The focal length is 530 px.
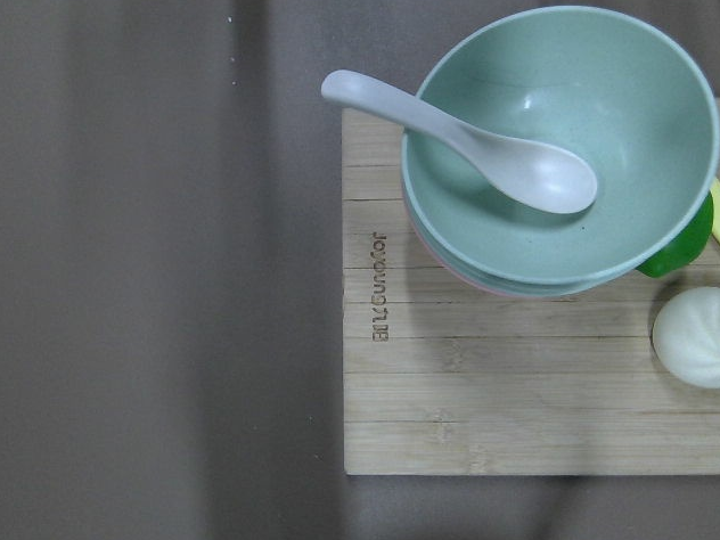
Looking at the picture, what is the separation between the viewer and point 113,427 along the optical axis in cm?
35.5

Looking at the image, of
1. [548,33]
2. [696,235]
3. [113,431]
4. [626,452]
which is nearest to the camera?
[548,33]

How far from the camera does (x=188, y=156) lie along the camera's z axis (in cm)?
36.9

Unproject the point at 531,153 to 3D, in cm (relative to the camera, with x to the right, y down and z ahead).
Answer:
(9.0, -6.1, 27.6)

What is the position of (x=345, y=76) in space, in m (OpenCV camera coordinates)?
(-0.007, -0.092, 0.251)

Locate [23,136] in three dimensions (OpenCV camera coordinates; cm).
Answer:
(-24.2, -9.6, 37.7)

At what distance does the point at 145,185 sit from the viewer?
36.9cm

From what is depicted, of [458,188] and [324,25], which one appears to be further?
[324,25]

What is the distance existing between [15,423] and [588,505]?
15.13 inches

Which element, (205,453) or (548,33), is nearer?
(548,33)

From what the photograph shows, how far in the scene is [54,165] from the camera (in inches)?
14.72

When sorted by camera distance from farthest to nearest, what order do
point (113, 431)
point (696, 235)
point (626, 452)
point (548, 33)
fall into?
point (113, 431) → point (626, 452) → point (696, 235) → point (548, 33)

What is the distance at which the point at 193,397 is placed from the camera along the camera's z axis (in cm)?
35.4

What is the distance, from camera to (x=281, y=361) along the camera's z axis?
1.157 ft

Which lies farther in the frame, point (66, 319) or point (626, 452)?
point (66, 319)

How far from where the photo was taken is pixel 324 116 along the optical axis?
36.6 cm

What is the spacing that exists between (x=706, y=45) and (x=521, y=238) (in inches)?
8.51

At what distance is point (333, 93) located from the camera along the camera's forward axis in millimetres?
252

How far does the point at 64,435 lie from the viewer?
35.7cm

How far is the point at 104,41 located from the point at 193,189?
0.130m

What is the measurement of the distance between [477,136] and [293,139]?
0.147m

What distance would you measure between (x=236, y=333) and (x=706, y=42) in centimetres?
37.6

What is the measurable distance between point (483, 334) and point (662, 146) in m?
0.149
